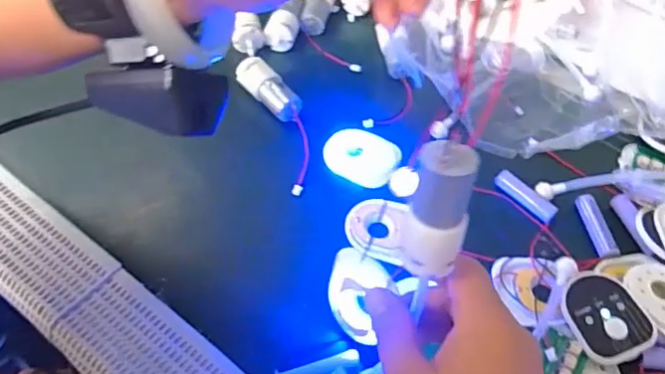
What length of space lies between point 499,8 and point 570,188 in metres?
0.276

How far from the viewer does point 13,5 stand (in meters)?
0.262

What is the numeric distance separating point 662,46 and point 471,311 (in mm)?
375

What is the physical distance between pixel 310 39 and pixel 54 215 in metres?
0.268

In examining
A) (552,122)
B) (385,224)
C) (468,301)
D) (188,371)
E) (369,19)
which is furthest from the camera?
(369,19)

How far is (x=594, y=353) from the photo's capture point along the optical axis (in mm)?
353

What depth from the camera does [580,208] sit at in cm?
42.4

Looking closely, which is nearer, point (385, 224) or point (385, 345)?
point (385, 345)

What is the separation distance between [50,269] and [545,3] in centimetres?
34.5

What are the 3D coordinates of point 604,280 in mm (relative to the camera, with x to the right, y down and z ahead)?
(183, 63, 376)

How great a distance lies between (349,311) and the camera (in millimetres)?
348

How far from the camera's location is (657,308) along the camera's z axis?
0.366 m

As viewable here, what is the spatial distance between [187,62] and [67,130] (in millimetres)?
331

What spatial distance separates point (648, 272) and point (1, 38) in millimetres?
411

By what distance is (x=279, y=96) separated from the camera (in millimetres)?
464

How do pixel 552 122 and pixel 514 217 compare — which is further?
pixel 552 122

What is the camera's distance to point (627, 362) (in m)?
0.351

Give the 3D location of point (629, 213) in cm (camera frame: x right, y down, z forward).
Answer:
(22.6, 2.0, 42.2)

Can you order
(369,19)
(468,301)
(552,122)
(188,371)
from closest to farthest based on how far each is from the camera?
(468,301) → (188,371) → (552,122) → (369,19)

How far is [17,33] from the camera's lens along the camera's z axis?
0.272 m

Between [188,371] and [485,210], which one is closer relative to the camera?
[188,371]

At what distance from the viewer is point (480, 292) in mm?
264

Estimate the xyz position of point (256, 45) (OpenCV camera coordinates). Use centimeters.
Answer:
(-6.9, -13.1, 51.9)
